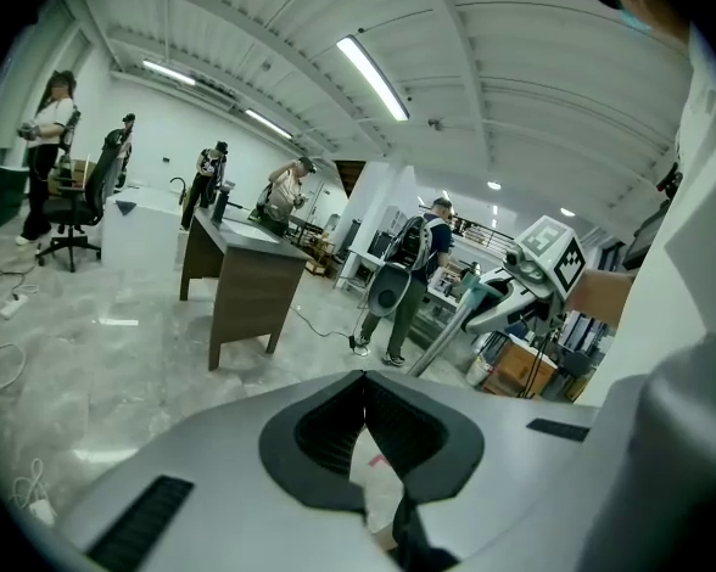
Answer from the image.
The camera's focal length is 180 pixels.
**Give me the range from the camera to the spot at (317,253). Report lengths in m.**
3.78 m

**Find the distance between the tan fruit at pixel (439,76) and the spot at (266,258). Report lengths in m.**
not in frame

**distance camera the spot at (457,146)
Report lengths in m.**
2.12 m

